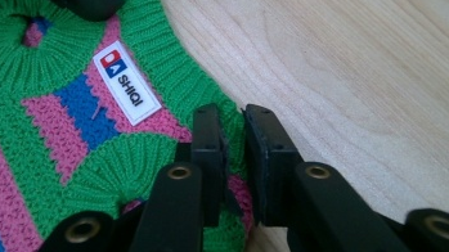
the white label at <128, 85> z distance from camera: 9.9 cm
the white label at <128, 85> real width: 1.2 cm
